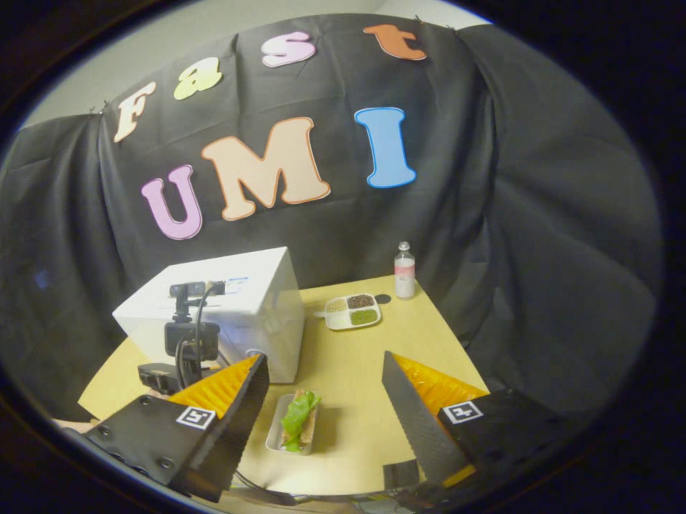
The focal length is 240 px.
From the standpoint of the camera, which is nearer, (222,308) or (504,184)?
(222,308)

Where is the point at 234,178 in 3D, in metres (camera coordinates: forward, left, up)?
(0.618, 0.329, 0.278)

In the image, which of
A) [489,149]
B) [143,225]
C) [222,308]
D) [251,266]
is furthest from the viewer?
[143,225]

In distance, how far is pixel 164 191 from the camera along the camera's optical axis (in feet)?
2.06

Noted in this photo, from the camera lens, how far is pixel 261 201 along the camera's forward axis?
66.5 cm

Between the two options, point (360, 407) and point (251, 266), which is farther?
point (251, 266)

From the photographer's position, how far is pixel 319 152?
0.60m

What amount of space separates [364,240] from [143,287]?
2.307 feet

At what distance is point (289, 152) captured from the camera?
595 millimetres

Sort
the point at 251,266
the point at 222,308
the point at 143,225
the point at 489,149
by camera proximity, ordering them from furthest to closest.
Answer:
the point at 143,225 > the point at 489,149 > the point at 251,266 > the point at 222,308

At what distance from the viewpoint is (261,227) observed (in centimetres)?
70.6

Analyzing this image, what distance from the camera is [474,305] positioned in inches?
34.21

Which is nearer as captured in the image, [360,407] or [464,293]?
[360,407]

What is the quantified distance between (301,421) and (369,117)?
0.80 meters

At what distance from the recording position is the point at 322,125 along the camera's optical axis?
0.56 meters

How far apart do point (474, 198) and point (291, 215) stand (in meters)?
0.63

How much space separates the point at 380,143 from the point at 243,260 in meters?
0.54

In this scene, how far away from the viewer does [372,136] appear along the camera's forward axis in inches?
23.04

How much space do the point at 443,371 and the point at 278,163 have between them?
74.3cm

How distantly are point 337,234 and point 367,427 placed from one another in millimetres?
611

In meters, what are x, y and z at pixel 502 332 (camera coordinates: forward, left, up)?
(0.788, -0.721, -0.365)

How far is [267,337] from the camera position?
35.6 cm

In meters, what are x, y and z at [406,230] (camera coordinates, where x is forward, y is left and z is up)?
(0.737, -0.209, 0.100)
